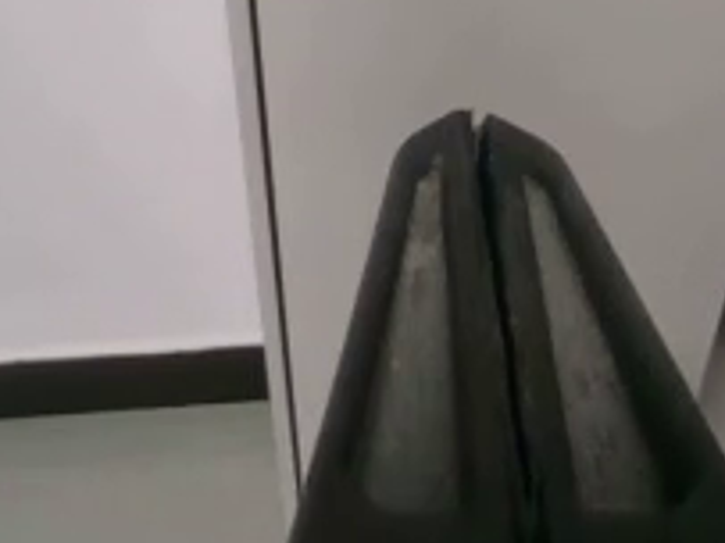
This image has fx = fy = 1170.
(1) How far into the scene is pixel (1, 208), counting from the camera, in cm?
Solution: about 103.3 centimeters
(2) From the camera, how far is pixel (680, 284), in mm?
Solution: about 724 millimeters
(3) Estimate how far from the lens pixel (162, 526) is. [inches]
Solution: about 44.8 inches
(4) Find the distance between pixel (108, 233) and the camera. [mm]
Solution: about 1065 millimeters
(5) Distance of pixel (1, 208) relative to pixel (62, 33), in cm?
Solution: about 19.6 centimeters
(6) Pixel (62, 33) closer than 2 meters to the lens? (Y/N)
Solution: Y
